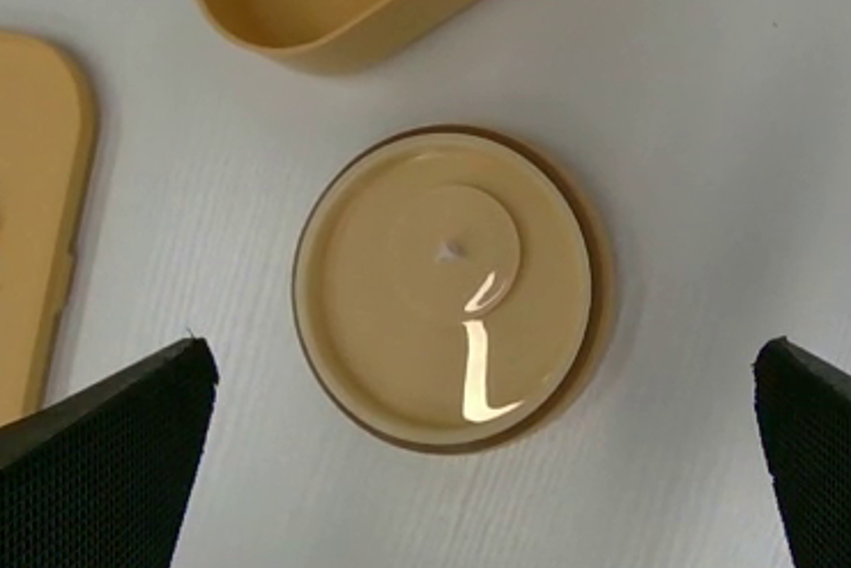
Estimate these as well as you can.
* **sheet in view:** N
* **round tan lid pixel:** (445, 286)
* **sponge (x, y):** Not in view
